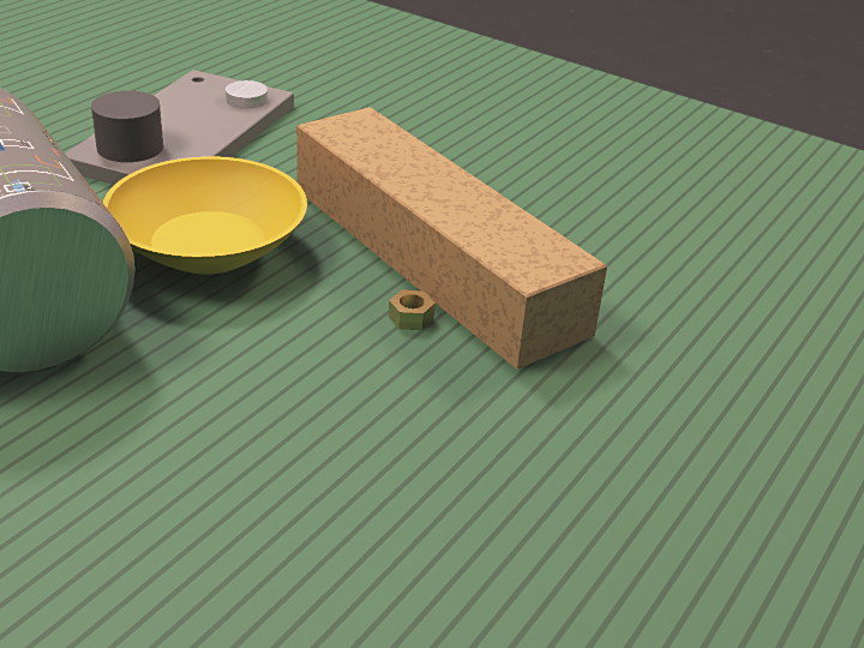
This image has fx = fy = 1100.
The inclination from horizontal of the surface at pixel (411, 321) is 90 degrees.
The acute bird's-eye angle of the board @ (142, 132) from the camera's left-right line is 69 degrees.
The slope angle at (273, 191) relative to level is 49 degrees.
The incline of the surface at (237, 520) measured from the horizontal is 0 degrees.
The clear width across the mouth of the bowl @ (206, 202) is 3.2 inches.
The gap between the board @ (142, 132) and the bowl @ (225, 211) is 0.5 inches.
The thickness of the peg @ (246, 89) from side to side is 0.9 inches.
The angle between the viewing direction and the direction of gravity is 55 degrees.
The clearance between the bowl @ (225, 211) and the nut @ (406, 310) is 2.0 inches.
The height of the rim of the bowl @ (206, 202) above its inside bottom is 0.7 inches.
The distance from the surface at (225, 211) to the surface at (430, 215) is 4.1 inches.
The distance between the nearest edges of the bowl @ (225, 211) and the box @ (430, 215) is 0.7 inches.
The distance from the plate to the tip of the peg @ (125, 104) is 0.9 inches.
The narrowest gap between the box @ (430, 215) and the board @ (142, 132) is 1.8 inches.
